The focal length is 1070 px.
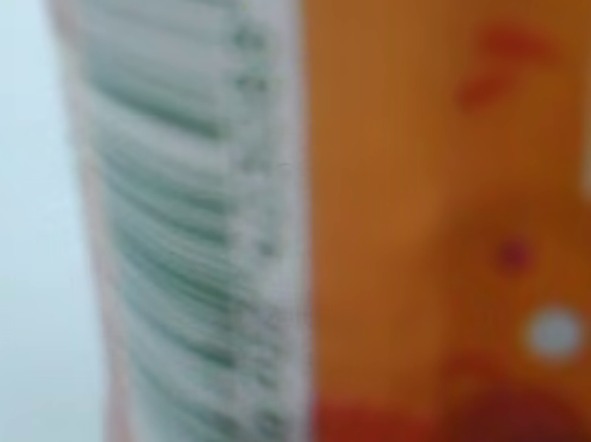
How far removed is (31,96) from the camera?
1.305 ft

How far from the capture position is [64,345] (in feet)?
0.925

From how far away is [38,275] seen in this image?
30.8 centimetres

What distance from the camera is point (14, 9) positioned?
46.1cm
